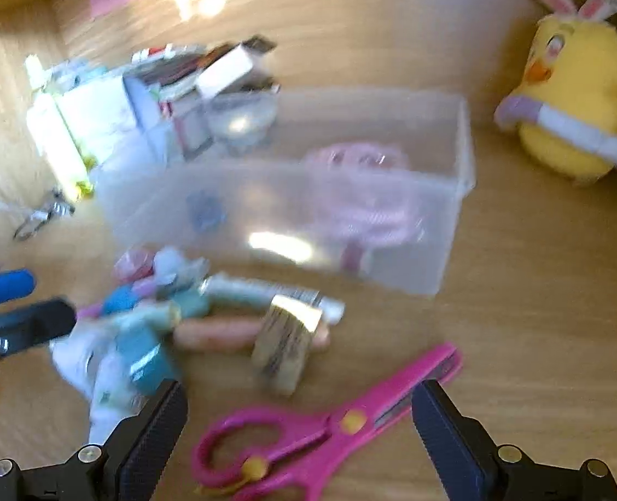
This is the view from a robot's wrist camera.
Checking: how far is the surface at (69, 234) from the surface at (395, 293)? Use centimeters.
Answer:
34.8 centimetres
Checking: how far is the surface at (41, 157) from the surface at (452, 350)? Use centimeters.
Answer:
58.2 centimetres
Checking: how far is the surface at (465, 331) from the surface at (360, 15)? Use centimeters.
Answer:
36.6 centimetres
Tell me how far into the scene the surface at (41, 157) sits, measured from the camera. Use centimeters.
Answer:
39.6 centimetres
Distance of the surface at (395, 293) from the lens? Use centimeters.
Answer:
18.7 centimetres
